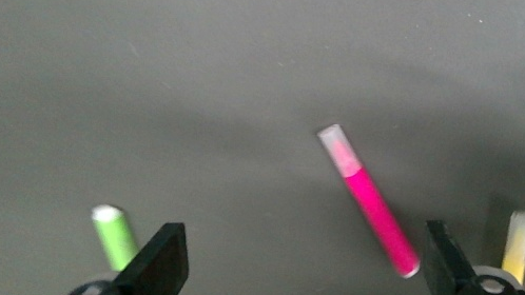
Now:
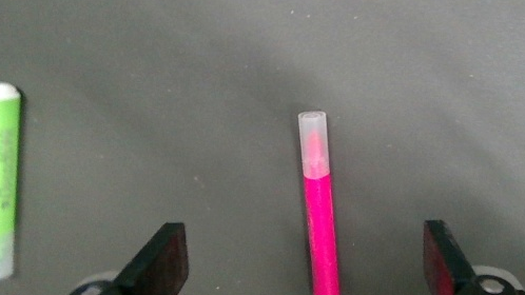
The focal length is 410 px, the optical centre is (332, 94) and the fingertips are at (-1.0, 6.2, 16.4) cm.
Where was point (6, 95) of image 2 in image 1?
[113, 214]
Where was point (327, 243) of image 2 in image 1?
[385, 219]
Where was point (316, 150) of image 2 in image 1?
[343, 154]
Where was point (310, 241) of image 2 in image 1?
[369, 222]
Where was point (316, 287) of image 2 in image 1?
[389, 254]
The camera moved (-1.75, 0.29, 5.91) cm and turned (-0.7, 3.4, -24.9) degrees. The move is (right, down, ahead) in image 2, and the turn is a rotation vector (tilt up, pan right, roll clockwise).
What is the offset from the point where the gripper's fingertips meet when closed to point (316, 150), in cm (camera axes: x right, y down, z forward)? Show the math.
In image 1: (343, 154)
Lens distortion: small
With the camera's turn undone = (343, 154) rotated by (0.7, -3.4, 24.9) degrees = (294, 143)
Shift in x = 294 − 316 = -22 px
Pixels from centre = 294 − 332 = -38 px
Depth = (focal length × move right − pixels from centre × move ahead) ÷ shift = (410 × (-1.75) − (-38) × 5.91) ÷ (-22) = (-717.5 − (-224.58)) ÷ (-22) = -492.92 ÷ (-22) = 22.4 cm
Right of the camera = (x − centre x) × depth ÷ focal length = (316 − 332) × 22.4 ÷ 410 = -0.9 cm
Down from the camera = (y − centre y) × depth ÷ focal length = (150 − 94) × 22.4 ÷ 410 = 3.1 cm
Offset = (right, down, depth) − fingertips = (-0.9, 3.1, 22.4) − (-1.0, 6.2, 16.4) = (0.1, -3.1, 6.0) cm
Would the fingertips close on that exact spot? no
